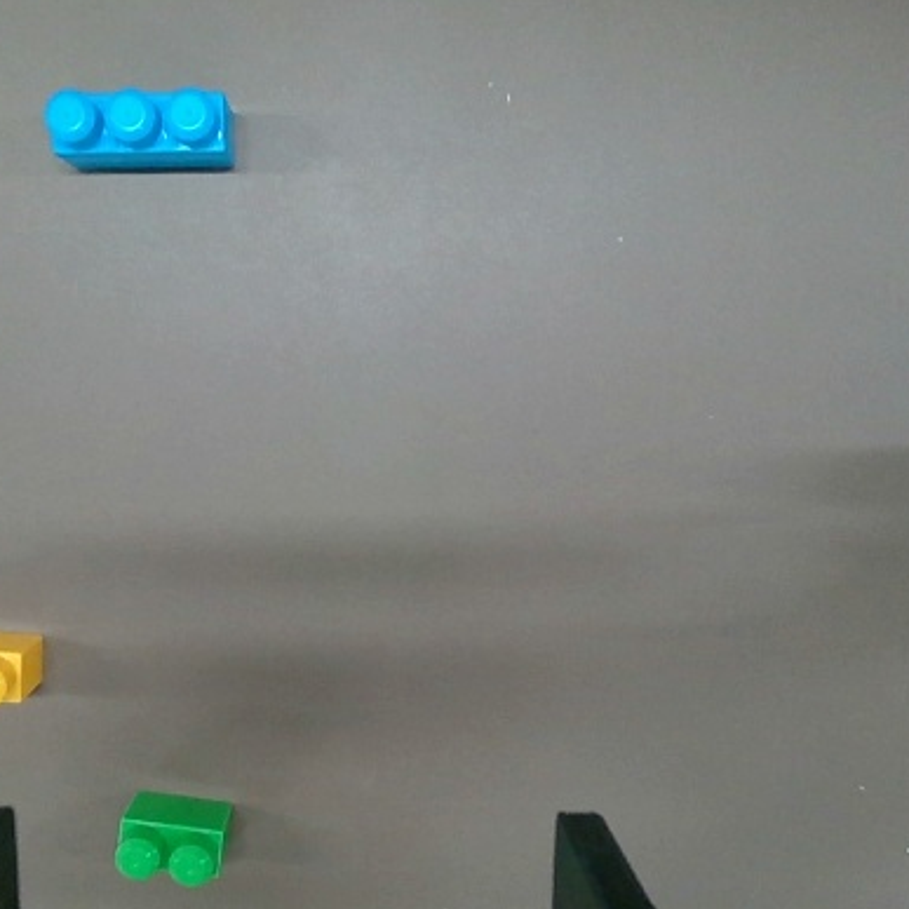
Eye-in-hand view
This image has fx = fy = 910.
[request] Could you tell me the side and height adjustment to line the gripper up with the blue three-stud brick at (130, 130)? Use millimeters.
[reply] 106 millimeters to the left and 223 millimeters up, roughly.
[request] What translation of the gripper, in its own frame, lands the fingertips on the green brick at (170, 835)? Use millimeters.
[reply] I'd say 97 millimeters to the left, 180 millimeters down and 366 millimeters forward.
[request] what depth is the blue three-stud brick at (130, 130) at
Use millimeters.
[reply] It's roughly 481 millimeters from the lens.
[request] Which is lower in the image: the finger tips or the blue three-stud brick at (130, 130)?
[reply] In the image, the finger tips appear lower than the blue three-stud brick at (130, 130).
